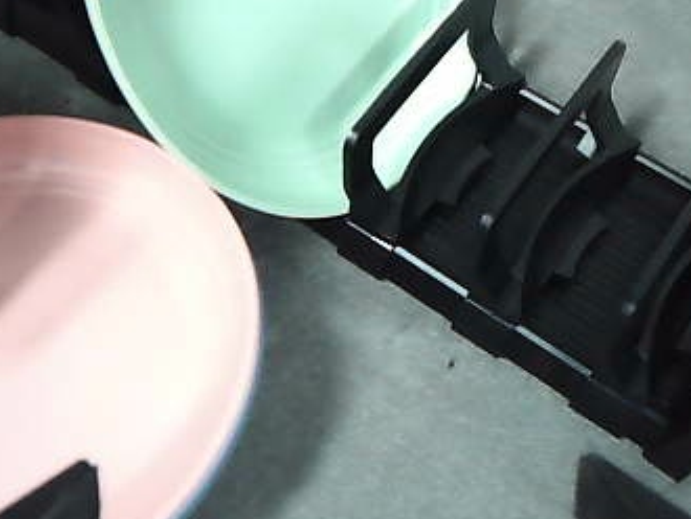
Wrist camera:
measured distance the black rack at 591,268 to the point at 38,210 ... 23 cm
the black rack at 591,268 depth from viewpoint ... 40 cm
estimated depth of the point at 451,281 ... 38 cm
